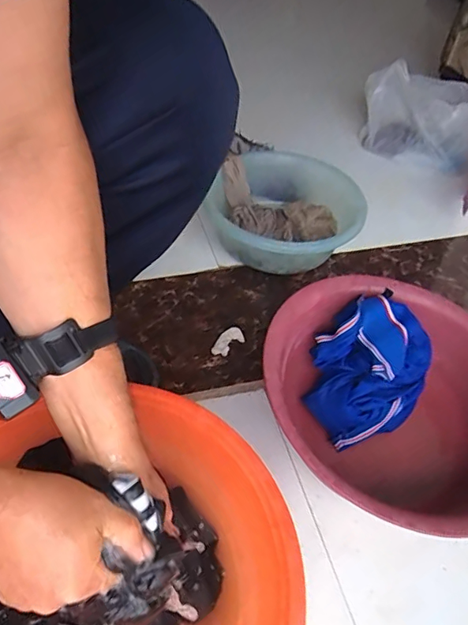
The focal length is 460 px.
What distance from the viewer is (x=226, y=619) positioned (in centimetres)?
48.9

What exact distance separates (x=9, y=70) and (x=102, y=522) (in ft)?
0.976

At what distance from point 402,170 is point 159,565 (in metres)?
1.067

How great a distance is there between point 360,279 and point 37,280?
0.517 m

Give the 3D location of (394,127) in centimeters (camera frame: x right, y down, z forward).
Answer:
(39.9, -45.8, 119.1)

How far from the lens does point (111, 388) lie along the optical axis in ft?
1.205

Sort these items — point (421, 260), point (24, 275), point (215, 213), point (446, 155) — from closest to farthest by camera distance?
point (24, 275)
point (215, 213)
point (421, 260)
point (446, 155)

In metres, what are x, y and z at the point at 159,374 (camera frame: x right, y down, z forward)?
(-0.115, 0.096, 0.700)

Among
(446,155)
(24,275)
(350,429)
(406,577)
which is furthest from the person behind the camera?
(446,155)

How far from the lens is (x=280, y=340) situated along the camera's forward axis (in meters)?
0.634

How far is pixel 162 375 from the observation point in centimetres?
70.1

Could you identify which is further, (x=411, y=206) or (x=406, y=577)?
(x=411, y=206)

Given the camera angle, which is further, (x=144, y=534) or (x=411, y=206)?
(x=411, y=206)

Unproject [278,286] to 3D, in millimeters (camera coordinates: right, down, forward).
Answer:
(83, -47, 863)

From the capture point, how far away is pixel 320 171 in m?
0.987

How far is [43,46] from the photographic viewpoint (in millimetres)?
262

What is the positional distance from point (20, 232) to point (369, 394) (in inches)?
19.94

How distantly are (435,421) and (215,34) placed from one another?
66.5 centimetres

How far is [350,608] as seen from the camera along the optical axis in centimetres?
53.4

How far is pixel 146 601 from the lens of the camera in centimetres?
35.2

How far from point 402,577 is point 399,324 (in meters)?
0.334

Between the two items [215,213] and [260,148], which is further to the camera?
[260,148]

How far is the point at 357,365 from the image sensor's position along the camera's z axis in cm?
68.2
